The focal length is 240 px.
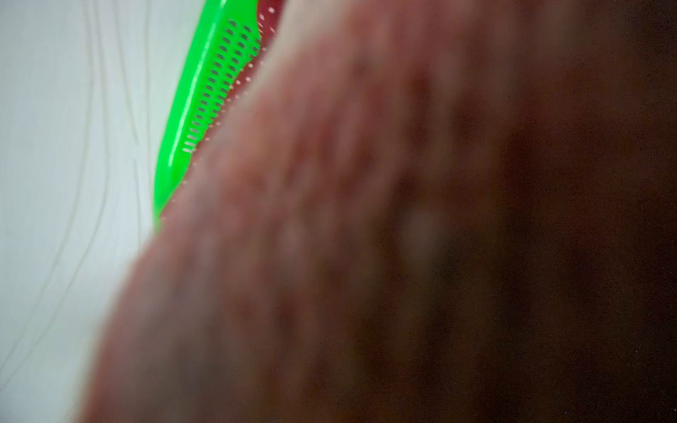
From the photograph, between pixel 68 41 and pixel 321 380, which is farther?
pixel 68 41

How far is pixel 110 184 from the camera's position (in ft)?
0.941

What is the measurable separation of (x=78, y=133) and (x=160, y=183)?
0.309 feet

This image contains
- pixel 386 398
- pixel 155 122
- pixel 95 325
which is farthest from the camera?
pixel 95 325

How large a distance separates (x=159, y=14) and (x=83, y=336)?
1.585 feet

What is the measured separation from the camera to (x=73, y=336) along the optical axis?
0.386m

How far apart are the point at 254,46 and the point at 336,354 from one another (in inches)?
9.85

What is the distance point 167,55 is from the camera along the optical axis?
24.8cm

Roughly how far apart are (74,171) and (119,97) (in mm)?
94

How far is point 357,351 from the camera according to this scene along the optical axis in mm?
46

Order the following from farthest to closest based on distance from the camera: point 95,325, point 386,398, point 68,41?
point 95,325 → point 68,41 → point 386,398

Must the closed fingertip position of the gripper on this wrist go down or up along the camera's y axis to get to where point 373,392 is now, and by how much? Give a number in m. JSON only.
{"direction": "up", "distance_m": 0.019}

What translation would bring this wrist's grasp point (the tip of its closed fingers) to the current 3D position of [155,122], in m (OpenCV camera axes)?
(-0.218, -0.145, 0.181)

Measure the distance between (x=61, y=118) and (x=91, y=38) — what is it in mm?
79

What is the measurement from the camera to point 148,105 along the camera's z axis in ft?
0.864

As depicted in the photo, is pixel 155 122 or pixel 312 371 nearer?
pixel 312 371

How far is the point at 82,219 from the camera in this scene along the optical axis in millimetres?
292

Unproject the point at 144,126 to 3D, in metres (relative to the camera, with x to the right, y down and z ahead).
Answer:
(-0.226, -0.089, 0.272)

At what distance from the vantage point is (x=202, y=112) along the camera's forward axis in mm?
237

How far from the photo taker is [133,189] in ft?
1.001

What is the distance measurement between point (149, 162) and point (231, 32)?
191 mm

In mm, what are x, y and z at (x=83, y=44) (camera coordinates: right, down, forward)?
(-230, -137, 211)

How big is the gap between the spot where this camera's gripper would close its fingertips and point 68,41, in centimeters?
32.1

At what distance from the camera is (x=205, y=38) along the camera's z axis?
8.28 inches

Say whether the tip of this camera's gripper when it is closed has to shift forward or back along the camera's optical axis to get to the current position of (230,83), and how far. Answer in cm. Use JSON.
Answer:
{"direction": "forward", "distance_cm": 13.4}

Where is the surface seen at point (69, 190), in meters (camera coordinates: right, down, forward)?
(-0.308, -0.019, 0.268)

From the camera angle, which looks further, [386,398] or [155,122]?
[155,122]
